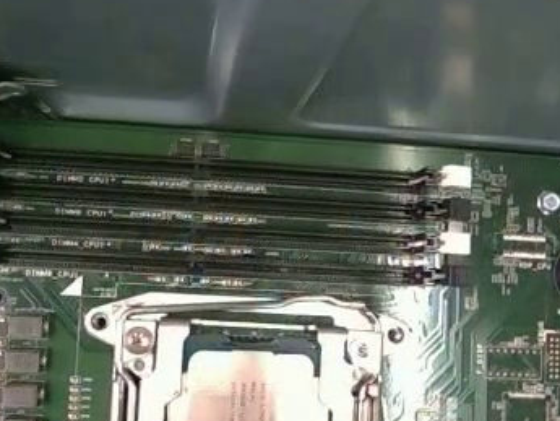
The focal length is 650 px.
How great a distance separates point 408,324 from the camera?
21.3 cm

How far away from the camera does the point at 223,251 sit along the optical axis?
20.5 centimetres

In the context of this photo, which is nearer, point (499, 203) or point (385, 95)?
point (385, 95)

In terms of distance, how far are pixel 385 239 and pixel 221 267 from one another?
54mm

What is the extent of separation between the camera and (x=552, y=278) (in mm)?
224

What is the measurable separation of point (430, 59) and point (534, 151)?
0.301 feet

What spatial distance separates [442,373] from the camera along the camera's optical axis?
0.213m

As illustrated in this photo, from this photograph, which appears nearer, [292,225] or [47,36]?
[47,36]

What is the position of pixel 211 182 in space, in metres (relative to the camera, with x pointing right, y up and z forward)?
(-0.022, 0.009, 0.207)

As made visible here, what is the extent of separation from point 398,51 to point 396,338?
10.0 centimetres

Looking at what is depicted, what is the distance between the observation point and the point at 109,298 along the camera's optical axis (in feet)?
0.652

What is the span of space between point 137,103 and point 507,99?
10.7cm

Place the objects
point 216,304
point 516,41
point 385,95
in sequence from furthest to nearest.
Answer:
1. point 216,304
2. point 385,95
3. point 516,41

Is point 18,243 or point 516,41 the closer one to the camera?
point 516,41

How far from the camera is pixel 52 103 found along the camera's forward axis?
199mm

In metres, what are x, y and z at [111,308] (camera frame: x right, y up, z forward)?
(-0.053, -0.031, 0.197)

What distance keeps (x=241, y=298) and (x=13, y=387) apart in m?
0.074

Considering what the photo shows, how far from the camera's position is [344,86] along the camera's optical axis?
0.573ft

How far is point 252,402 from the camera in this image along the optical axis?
0.194 m

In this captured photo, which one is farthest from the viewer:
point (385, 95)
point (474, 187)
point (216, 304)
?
point (474, 187)

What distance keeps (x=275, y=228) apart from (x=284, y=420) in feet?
0.197

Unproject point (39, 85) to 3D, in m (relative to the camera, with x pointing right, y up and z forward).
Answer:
(-0.070, 0.036, 0.185)

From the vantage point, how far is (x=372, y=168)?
215 millimetres
